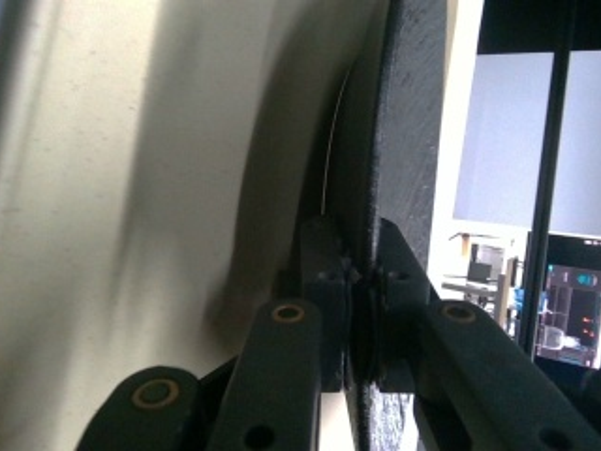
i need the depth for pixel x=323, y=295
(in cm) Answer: 8.0 cm
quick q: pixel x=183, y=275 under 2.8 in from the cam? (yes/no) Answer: No
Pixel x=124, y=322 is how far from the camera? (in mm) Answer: 86 mm
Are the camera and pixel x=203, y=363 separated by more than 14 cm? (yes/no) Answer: No
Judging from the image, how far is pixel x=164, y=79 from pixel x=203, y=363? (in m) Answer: 0.067 m
